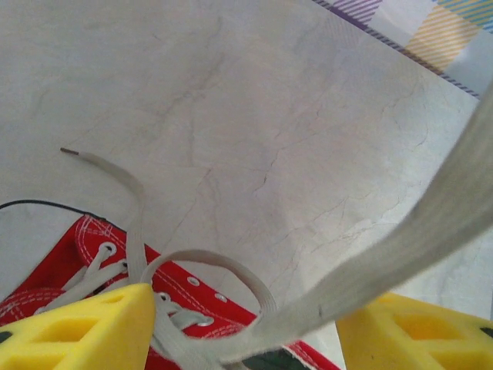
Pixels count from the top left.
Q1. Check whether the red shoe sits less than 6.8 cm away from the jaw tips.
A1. No

